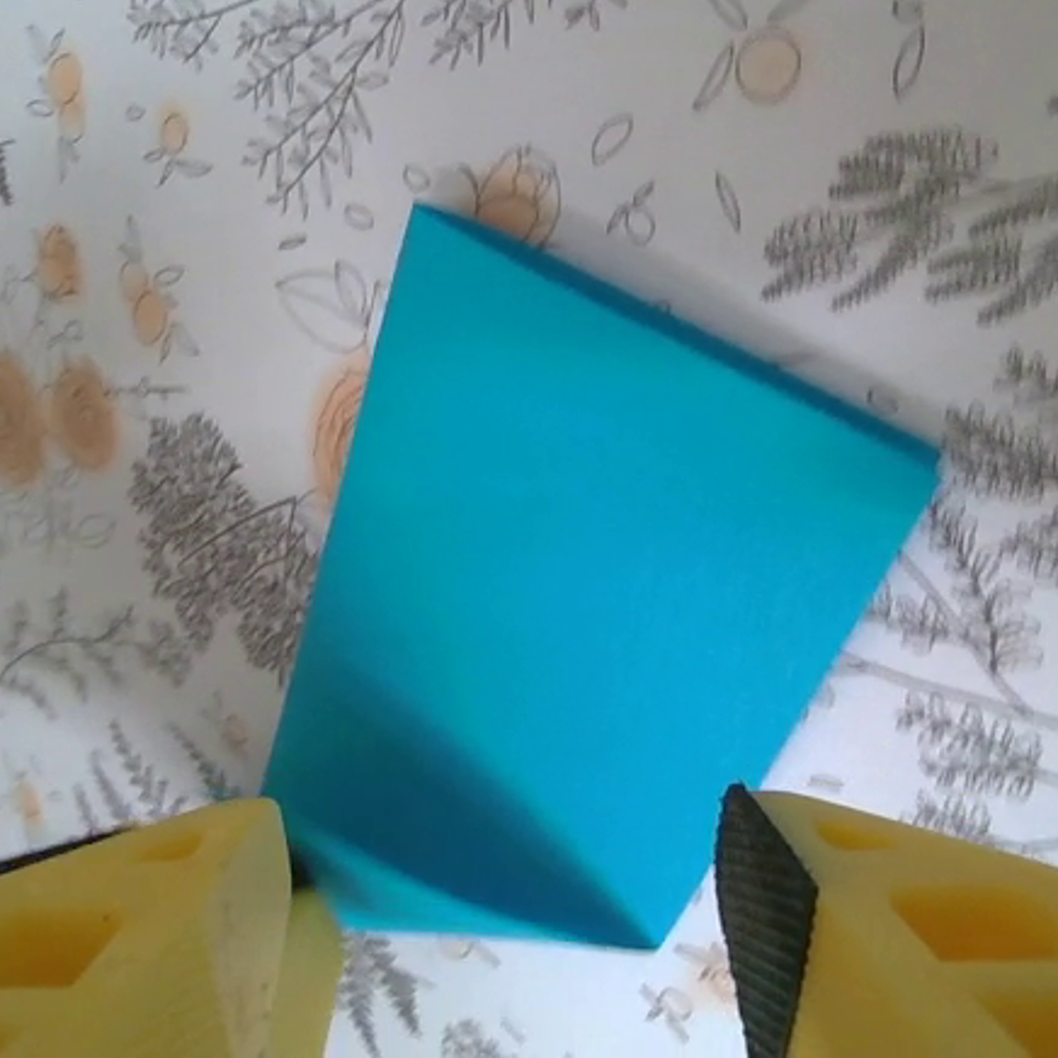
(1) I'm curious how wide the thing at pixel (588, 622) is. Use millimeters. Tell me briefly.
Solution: 94 millimeters wide.
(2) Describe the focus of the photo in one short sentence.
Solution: The image is slightly soft, though the main shapes and the background drawings are still clear.
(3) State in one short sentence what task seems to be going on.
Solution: A gripper seems to be positioned to pick up a blue object from a patterned surface.
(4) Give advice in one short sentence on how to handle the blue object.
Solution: Line the jaws up with opposite edges and close them gently so it doesn't bend or slip.
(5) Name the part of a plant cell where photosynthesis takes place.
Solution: The chloroplast
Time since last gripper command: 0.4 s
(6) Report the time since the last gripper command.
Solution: 0.4 s
